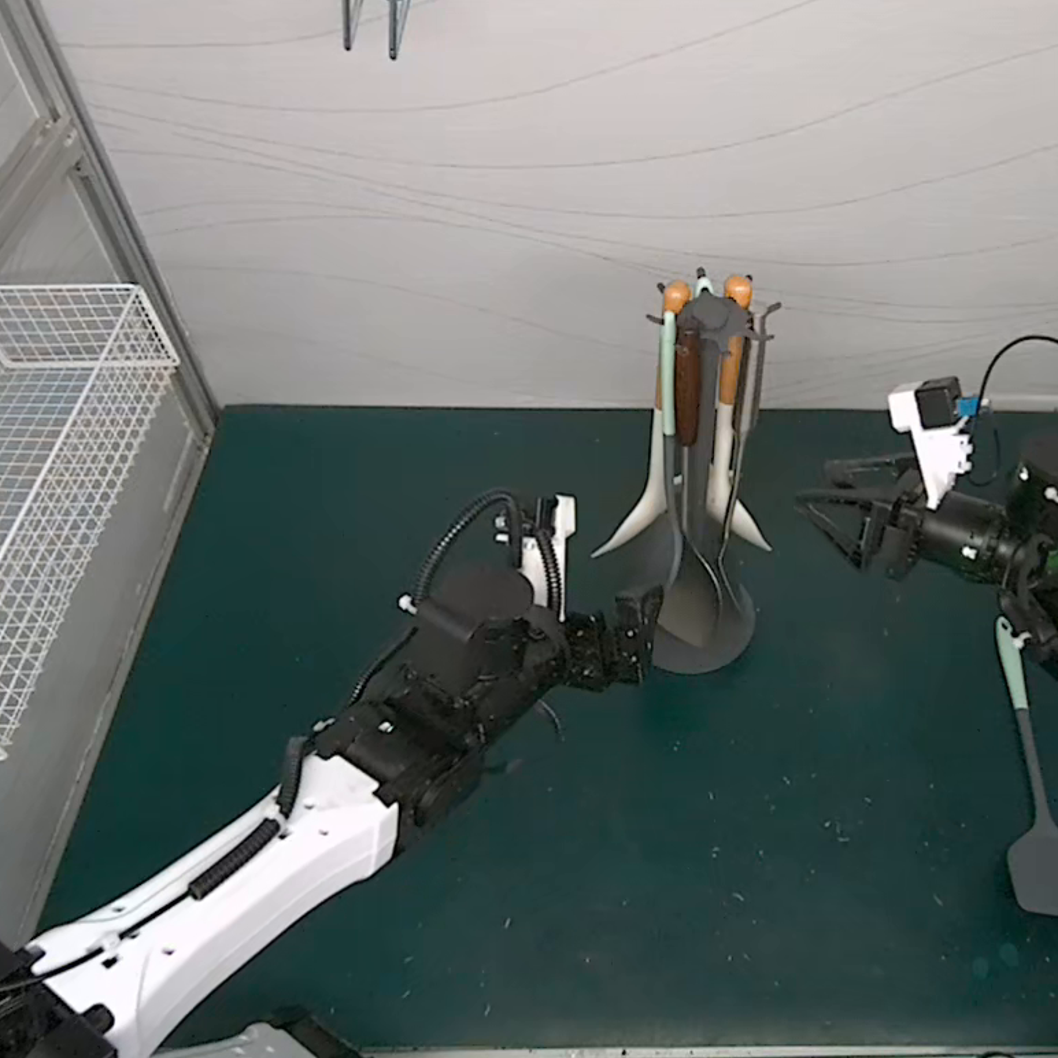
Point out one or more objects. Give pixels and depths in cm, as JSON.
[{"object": "grey spatula mint handle", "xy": [1053, 875], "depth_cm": 85.2}, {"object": "steel turner wood handle", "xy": [699, 321], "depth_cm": 73.7}]
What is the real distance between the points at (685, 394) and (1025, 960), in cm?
54.9
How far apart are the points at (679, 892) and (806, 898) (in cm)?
11.2
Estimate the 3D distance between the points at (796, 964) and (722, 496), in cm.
40.3
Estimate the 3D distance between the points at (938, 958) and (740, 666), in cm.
31.9
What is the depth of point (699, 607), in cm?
92.4
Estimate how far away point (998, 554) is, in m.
0.73
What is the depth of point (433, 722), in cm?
62.4
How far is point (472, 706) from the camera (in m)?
0.60
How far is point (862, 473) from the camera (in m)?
0.83
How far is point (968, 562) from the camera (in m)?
0.75
